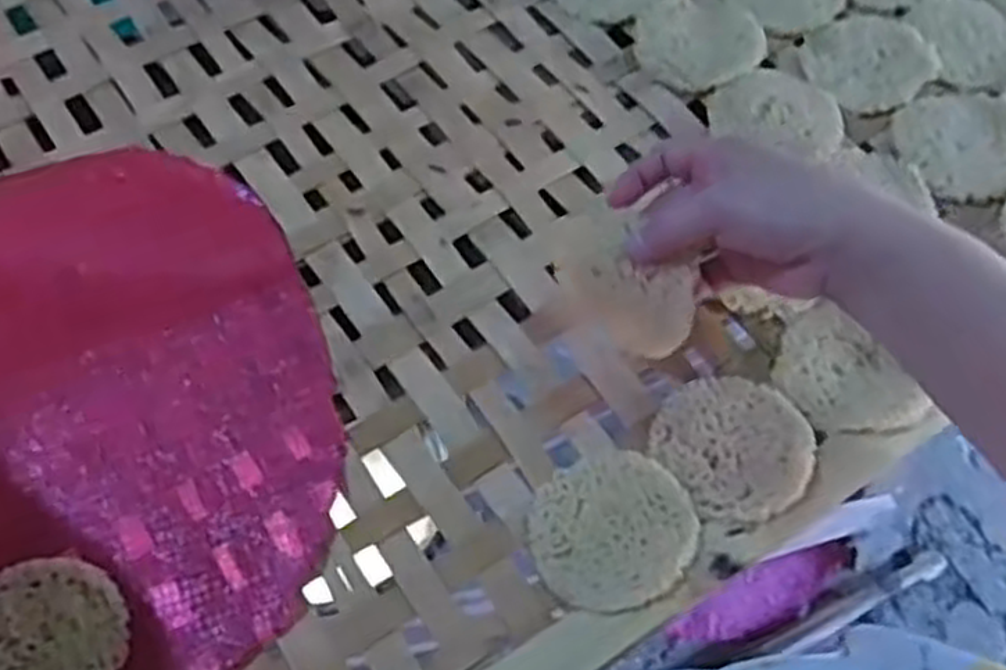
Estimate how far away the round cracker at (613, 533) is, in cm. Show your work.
Edge pixels: (527, 532), (701, 532)
True size ≈ 8.4 cm
Apparent size = 701 - 527 = 174 px
Focal length ≈ 980 px
Distance = focal length * true size / apparent size = 980 * 8.4 / 174 = 47.3 cm
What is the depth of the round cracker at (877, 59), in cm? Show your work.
Edge pixels: (801, 64), (940, 64)
True size ≈ 8.6 cm
Apparent size = 940 - 801 = 139 px
Distance = focal length * true size / apparent size = 980 * 8.6 / 139 = 60.6 cm
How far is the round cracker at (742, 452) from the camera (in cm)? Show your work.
Edge pixels: (684, 384), (787, 510)
True size ≈ 8.2 cm
Apparent size = sqrt((787 - 684)^2 + (510 - 384)^2) = 163 px
Distance = focal length * true size / apparent size = 980 * 8.2 / 163 = 49.3 cm
